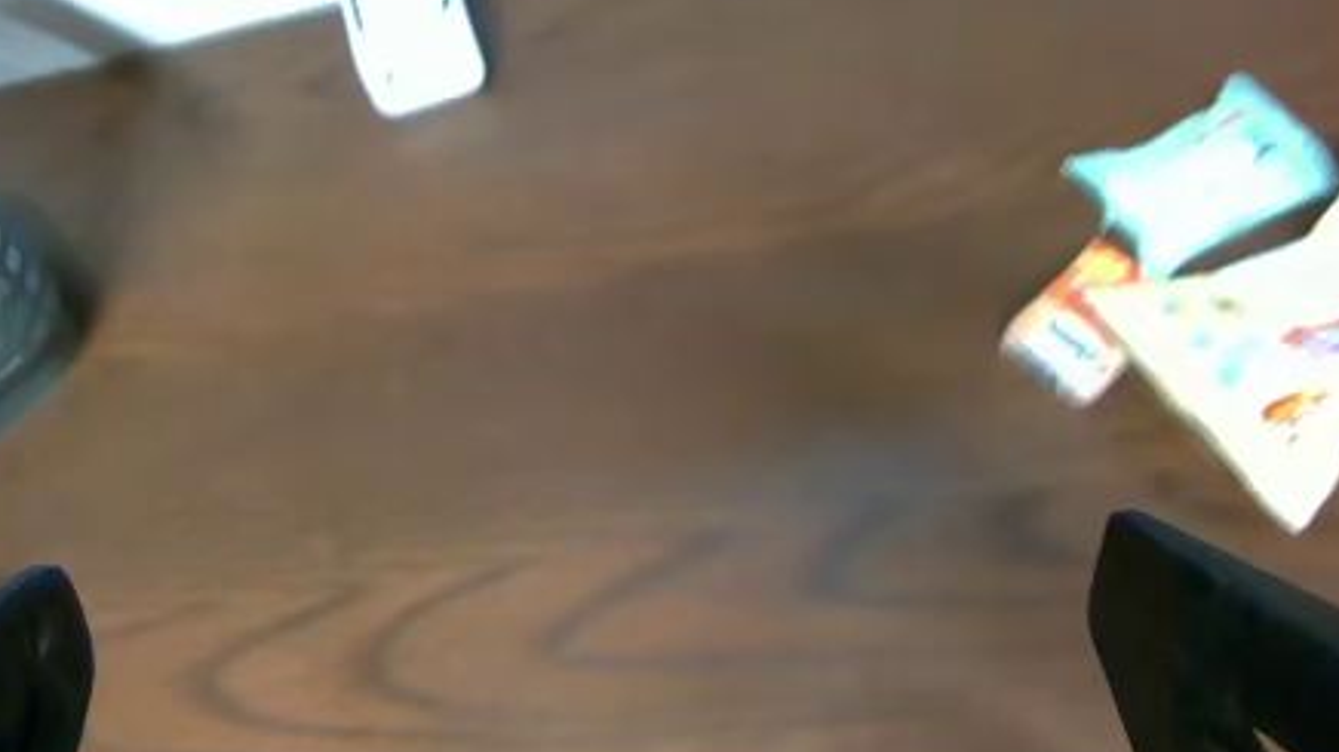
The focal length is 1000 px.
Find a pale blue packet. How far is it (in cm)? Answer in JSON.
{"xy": [1236, 164], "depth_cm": 53.7}
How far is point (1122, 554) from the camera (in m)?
0.088
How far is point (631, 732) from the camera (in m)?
0.470
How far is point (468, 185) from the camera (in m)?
0.712
